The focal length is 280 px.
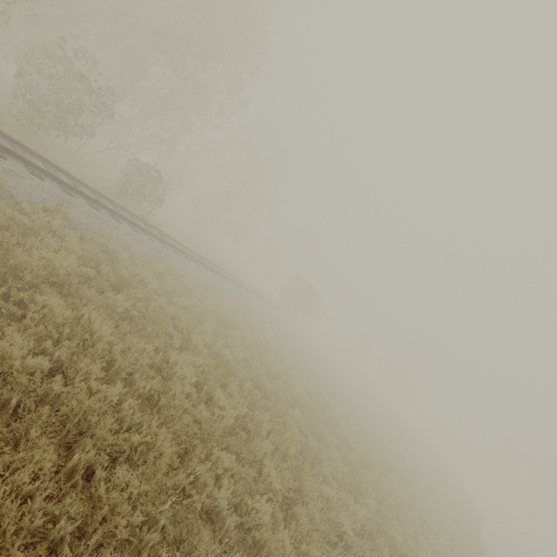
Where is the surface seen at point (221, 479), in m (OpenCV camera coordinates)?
(-1.01, 3.56, 4.92)

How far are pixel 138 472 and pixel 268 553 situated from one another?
2460mm

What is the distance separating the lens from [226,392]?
7180mm

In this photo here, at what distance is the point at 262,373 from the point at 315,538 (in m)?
6.33

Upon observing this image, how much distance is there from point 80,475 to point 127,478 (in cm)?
51

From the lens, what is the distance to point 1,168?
740cm

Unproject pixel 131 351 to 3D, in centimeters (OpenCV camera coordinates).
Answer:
(-278, 138, 529)

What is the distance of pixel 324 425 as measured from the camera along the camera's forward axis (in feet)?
35.6

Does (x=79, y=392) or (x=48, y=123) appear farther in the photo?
(x=48, y=123)

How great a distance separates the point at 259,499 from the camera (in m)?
5.11

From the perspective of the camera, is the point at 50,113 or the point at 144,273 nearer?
the point at 144,273

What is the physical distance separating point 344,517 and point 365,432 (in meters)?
10.0

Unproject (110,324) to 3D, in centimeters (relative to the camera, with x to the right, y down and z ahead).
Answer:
(-350, 95, 579)

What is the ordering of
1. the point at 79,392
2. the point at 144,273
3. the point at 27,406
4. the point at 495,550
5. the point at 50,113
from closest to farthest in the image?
the point at 27,406 < the point at 79,392 < the point at 144,273 < the point at 50,113 < the point at 495,550

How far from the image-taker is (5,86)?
55.6 feet

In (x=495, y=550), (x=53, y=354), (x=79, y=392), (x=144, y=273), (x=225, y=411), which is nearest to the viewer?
(x=79, y=392)

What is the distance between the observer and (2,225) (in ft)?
18.7

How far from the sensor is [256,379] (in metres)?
10.1

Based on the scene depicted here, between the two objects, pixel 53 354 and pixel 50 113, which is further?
pixel 50 113

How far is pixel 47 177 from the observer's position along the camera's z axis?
8.97 meters
